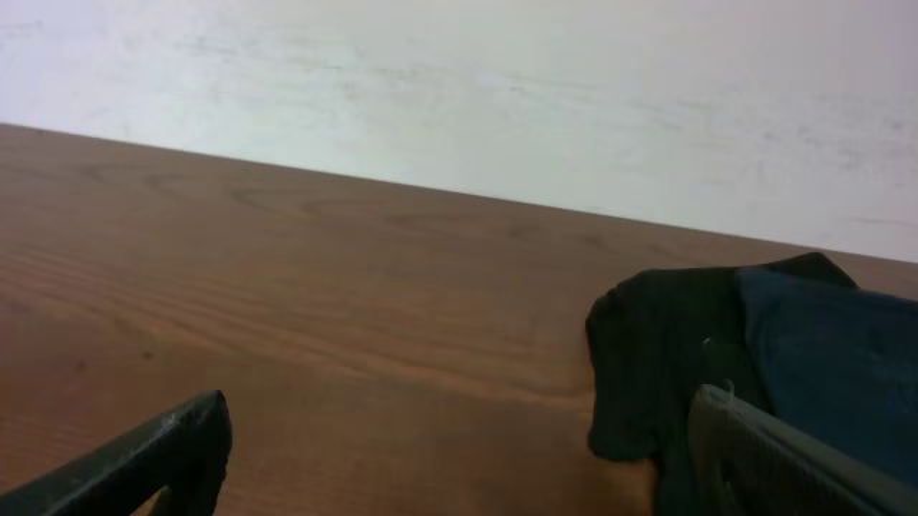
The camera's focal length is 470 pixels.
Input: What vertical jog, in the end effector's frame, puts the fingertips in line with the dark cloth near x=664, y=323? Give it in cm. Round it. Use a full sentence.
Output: For the arm to point straight at the dark cloth near x=664, y=323, its up/down shift in the gripper frame is 12 centimeters down.
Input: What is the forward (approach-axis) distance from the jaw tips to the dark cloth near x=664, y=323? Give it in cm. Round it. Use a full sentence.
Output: Only counting the approach direction, the dark cloth near x=664, y=323 is forward of the fingertip plane by 22 centimeters.
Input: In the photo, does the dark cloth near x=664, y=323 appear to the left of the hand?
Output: No
